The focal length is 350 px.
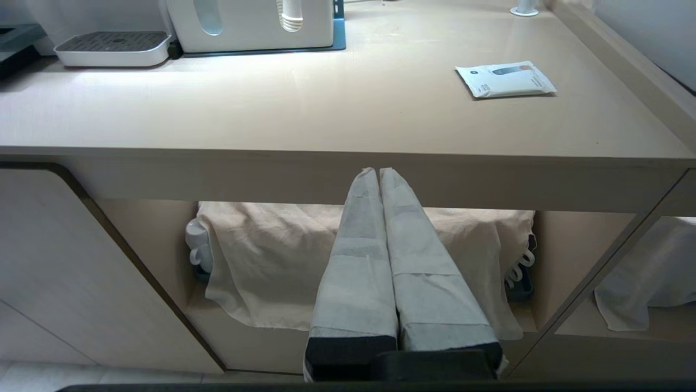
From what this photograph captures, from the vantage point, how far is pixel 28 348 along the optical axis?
3.446 ft

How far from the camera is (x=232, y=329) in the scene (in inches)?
33.97

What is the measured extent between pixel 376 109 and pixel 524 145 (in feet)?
0.647

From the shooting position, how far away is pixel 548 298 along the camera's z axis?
73.8 cm

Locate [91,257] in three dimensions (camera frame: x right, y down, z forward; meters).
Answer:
(-0.474, 0.106, 0.653)

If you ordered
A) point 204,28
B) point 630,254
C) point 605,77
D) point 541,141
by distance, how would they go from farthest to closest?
point 630,254, point 204,28, point 605,77, point 541,141

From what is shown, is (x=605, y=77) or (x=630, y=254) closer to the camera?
(x=605, y=77)

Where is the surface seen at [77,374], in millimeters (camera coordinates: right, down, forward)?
(-861, 556, 1125)

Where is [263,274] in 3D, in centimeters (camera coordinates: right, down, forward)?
(-19.2, 17.0, 81.4)

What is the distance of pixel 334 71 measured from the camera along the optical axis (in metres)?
0.582

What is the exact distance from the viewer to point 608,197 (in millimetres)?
461

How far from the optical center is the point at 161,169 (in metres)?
0.477

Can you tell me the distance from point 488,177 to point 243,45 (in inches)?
18.95

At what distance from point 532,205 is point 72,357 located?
135.3cm

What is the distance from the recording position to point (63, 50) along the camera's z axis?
0.618m

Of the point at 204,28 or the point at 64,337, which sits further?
the point at 64,337

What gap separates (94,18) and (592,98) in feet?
2.815

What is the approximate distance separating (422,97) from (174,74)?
0.413 meters

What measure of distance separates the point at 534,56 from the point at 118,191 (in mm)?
704

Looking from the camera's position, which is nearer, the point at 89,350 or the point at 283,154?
the point at 283,154

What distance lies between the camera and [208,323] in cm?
85.8

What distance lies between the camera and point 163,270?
73.6 centimetres

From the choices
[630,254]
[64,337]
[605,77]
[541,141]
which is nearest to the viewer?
[541,141]
